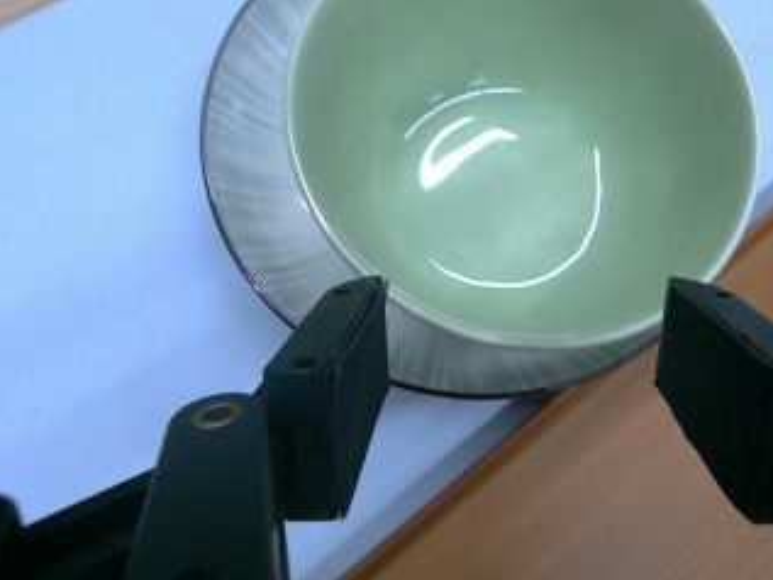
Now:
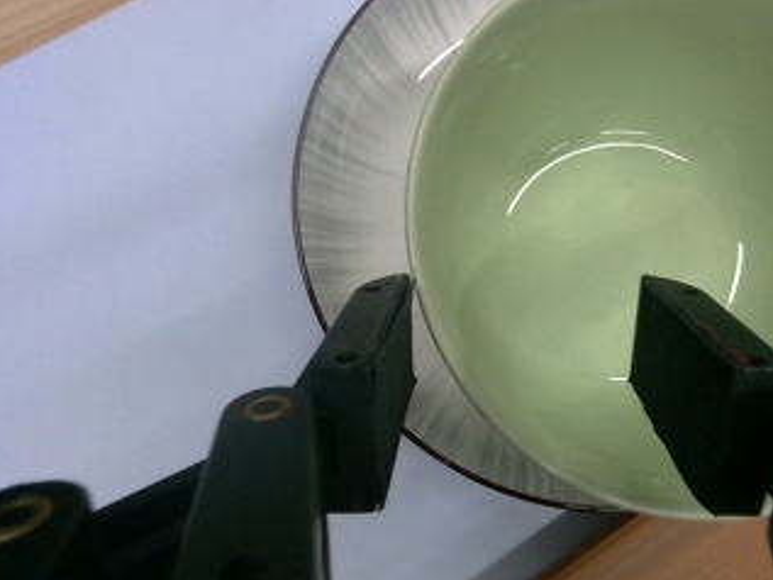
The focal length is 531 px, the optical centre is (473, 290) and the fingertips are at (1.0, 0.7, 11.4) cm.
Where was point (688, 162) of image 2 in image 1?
[552, 102]
